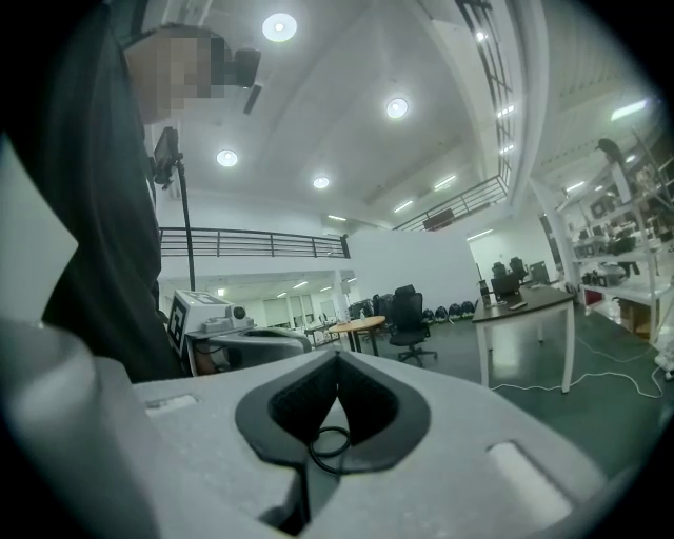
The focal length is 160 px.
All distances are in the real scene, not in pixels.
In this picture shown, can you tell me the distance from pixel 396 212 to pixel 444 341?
8.178 m

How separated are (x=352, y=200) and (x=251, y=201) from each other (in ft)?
15.270

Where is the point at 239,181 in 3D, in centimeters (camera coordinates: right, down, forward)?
(-354.8, -318.9, 468.9)

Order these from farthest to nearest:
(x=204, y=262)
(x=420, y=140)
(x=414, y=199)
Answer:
(x=414, y=199)
(x=420, y=140)
(x=204, y=262)

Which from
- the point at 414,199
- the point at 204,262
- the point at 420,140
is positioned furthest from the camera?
the point at 414,199

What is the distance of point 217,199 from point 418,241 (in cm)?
653.3

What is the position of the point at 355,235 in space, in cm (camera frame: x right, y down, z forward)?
(64.7, -140.4, 615.8)

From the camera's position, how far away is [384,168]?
18.879ft

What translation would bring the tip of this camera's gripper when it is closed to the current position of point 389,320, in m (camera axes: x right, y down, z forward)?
(1.362, 1.296, 3.981)

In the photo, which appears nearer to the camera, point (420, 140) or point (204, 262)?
point (204, 262)

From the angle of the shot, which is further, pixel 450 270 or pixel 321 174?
pixel 321 174

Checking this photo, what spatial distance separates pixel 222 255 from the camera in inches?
146.96

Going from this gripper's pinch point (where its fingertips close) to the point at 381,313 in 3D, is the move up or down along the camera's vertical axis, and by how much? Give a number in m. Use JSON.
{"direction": "down", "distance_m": 1.130}

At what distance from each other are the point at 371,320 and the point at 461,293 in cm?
270.4

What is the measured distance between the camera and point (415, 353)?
6.906ft

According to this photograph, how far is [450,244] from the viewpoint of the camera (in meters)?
3.720

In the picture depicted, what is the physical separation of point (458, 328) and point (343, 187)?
653.8 centimetres

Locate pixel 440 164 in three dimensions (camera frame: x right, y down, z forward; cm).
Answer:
(454.0, -474.6, 560.0)

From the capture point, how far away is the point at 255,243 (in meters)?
4.423

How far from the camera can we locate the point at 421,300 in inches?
91.66

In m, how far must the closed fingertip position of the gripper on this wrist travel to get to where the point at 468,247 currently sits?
4.696

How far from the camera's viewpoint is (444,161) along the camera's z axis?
5.409 meters

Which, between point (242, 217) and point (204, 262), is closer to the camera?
point (204, 262)

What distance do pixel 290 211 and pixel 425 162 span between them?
6098mm

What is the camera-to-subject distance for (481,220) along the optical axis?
3919 millimetres

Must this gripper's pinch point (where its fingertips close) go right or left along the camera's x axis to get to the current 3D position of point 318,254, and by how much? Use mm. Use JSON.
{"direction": "left", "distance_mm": 740}

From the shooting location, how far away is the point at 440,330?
10.484 ft
